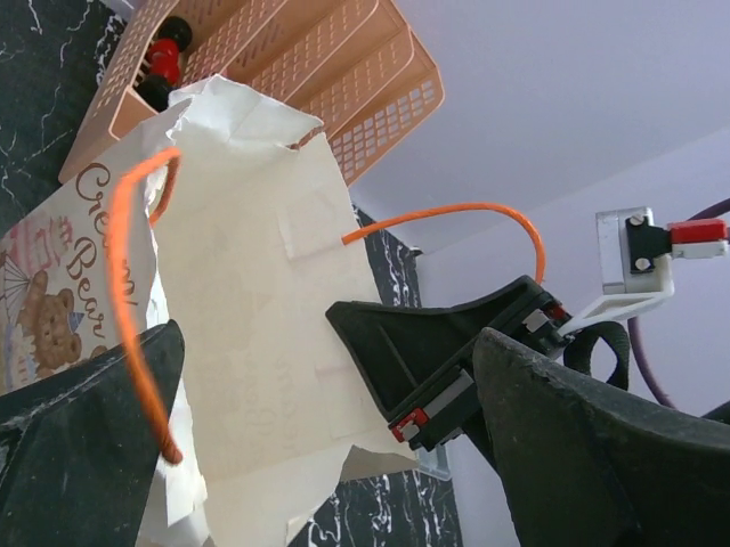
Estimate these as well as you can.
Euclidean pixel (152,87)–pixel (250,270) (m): 0.369
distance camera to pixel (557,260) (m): 0.975
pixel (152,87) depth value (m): 0.557
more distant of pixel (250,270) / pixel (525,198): pixel (525,198)
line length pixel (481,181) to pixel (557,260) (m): 0.210
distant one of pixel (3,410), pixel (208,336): pixel (208,336)
